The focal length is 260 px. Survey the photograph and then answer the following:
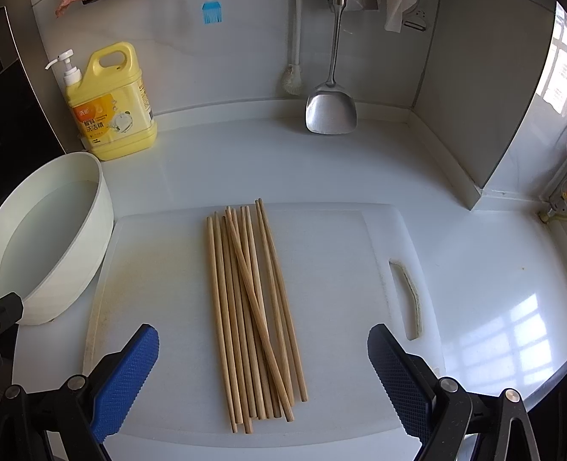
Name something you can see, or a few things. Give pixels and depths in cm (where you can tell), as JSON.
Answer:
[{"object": "white cutting board", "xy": [160, 277], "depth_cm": 26.5}, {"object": "yellow dish soap bottle", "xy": [113, 107], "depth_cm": 33.6}, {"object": "metal spatula", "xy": [329, 102], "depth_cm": 41.2}, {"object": "blue silicone brush", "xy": [212, 12]}]

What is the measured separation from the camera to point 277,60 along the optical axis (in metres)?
0.41

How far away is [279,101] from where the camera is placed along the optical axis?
1.551 feet

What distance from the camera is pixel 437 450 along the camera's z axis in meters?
0.04

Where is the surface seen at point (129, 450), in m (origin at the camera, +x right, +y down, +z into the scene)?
(-0.147, 0.208, 0.150)

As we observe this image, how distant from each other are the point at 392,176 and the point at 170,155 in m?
0.38

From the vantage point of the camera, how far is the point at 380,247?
0.991 ft

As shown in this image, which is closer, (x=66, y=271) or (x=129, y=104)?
(x=66, y=271)

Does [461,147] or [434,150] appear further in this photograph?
[434,150]

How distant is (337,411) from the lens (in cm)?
19.1

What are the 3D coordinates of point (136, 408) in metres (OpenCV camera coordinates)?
(-0.140, 0.167, 0.178)

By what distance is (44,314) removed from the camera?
0.661 feet

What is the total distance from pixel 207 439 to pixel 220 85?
0.54 metres

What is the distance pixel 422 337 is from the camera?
0.24 m

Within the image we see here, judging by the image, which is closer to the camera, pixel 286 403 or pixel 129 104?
pixel 286 403

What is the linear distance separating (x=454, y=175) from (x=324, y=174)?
10.15 inches

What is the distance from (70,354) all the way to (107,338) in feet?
0.22

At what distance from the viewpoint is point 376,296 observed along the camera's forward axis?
0.26 metres
